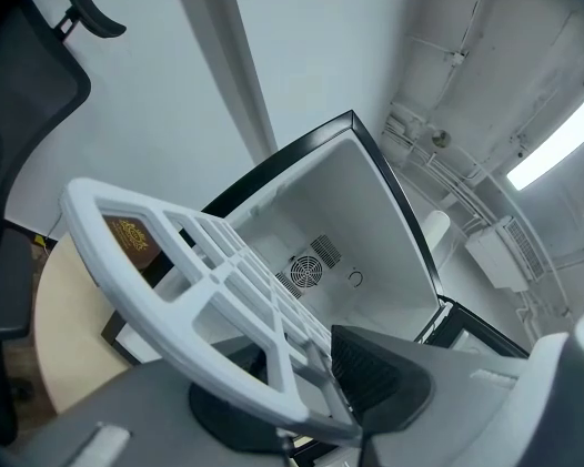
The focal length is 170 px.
[request] Guess how far the point at (361, 241) is from the lens.
[A] 355 millimetres
[B] 3407 millimetres
[C] 755 millimetres
[D] 1604 millimetres
[reply] [A]
[request] Checking: how far is the point at (290, 266) from my camera right now?
[A] 391 millimetres
[B] 258 millimetres
[C] 112 millimetres
[D] 170 millimetres
[reply] [A]
[request] distance from camera to the point at (330, 171)?
[A] 1943 millimetres
[B] 518 millimetres
[C] 267 millimetres
[D] 1003 millimetres
[reply] [C]
[request] Is the point at (348, 352) in front of the point at (372, 272), as seen from the camera?
[A] Yes
[B] No
[reply] [A]
[request] Determine whether the point at (195, 121) or the point at (349, 97) is closer to the camera.
[A] the point at (195, 121)
[B] the point at (349, 97)
[reply] [A]
[request] Roughly how far is the point at (195, 121) from the point at (361, 241) in the actual scene?
[A] 925 millimetres
[B] 1912 millimetres
[reply] [A]
[request] how far is the point at (372, 272) from the point at (290, 266) in real life
[A] 220 millimetres
[B] 336 millimetres
[reply] [A]
